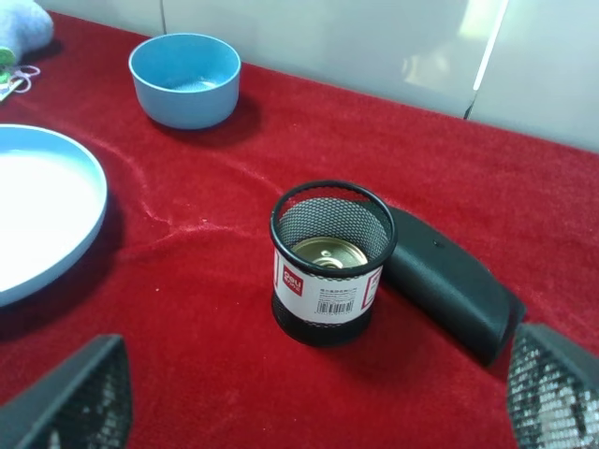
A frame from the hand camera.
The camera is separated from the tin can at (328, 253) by 44 centimetres.
